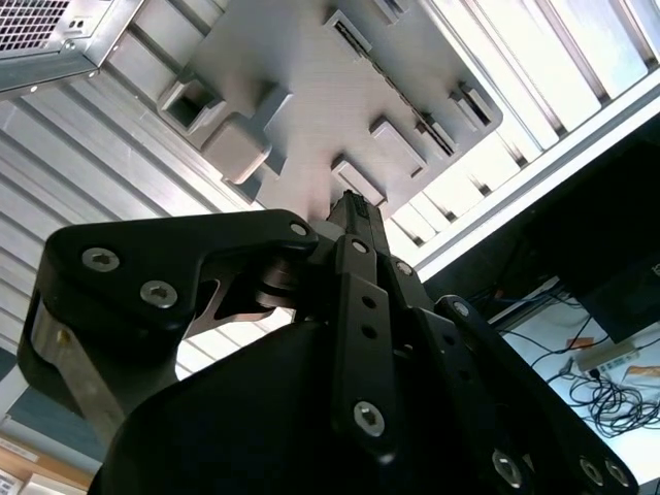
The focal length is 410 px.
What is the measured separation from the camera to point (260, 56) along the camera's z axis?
0.321 m

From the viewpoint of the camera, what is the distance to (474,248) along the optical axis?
1.351 metres

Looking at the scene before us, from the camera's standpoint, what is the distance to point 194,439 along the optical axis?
58mm

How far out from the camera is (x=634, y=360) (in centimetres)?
140.5

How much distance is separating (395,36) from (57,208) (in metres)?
0.351

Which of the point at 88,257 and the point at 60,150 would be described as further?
the point at 60,150

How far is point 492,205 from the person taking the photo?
1.278 feet

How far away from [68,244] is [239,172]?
153 millimetres

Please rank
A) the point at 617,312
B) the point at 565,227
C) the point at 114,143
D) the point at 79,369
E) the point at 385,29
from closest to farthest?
the point at 79,369
the point at 385,29
the point at 114,143
the point at 617,312
the point at 565,227

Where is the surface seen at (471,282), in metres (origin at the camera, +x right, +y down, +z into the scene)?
(0.496, 0.131, 1.417)

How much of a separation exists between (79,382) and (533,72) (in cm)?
37.0

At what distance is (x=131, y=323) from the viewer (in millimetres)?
71

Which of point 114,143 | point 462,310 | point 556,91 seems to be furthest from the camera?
point 114,143

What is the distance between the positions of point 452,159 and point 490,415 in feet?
1.019

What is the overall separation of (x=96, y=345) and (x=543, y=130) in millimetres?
380

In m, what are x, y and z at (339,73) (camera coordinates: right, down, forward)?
(0.009, -0.136, 0.326)

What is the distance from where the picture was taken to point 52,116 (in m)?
0.352

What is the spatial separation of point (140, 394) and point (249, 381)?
1.9 centimetres

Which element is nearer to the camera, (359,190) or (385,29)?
(385,29)

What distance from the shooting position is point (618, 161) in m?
1.173

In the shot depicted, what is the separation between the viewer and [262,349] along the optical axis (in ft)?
0.263

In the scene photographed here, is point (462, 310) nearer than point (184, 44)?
Yes

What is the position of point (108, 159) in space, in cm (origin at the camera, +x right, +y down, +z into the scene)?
(-20.1, -7.8, 37.1)
